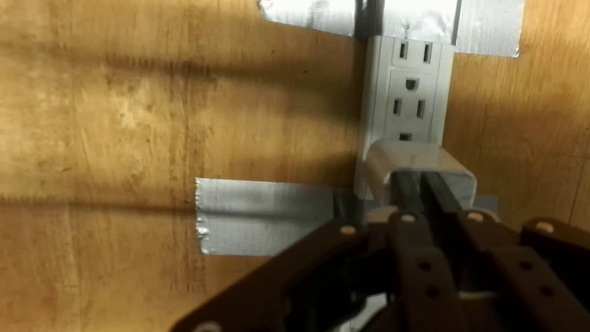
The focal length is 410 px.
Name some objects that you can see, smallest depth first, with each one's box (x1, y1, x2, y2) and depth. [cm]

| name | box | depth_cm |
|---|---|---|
| white power strip | [354, 36, 455, 199] | 22.0 |
| silver duct tape | [195, 178, 335, 256] | 24.7 |

